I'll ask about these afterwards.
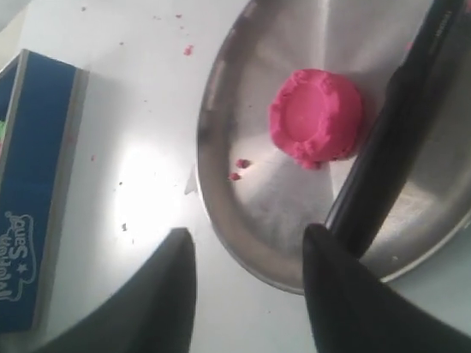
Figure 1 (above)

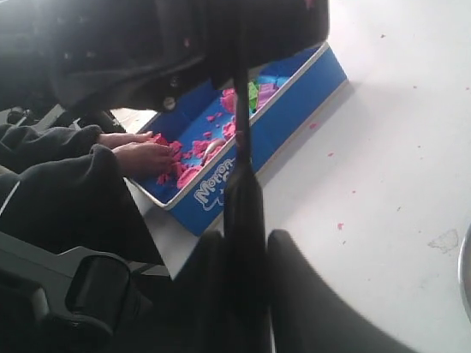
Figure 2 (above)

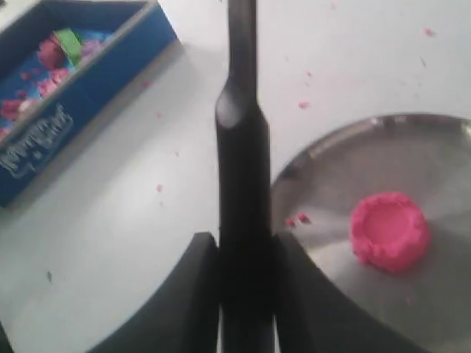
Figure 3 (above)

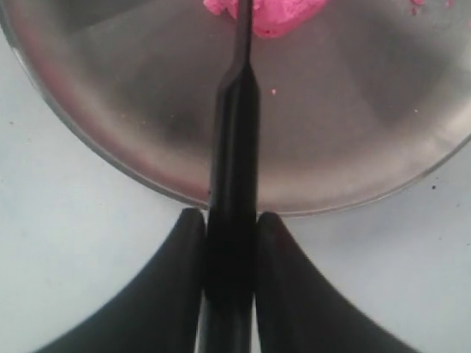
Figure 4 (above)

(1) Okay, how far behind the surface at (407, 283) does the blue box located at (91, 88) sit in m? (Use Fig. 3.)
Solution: 0.334 metres more distance.
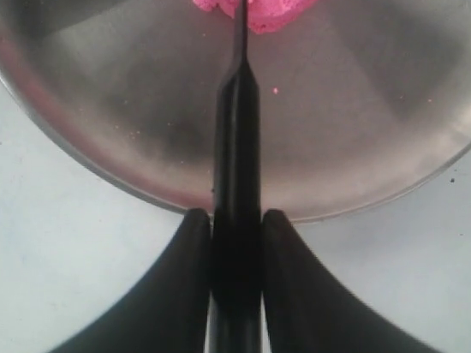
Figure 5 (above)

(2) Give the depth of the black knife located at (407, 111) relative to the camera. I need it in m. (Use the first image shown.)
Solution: Close to 0.247 metres.
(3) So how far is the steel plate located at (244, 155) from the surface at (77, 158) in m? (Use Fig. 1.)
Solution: The distance is about 0.362 metres.
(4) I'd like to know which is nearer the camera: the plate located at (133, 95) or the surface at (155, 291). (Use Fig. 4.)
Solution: The surface at (155, 291) is nearer.
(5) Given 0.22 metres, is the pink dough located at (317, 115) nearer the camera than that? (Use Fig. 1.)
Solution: No.
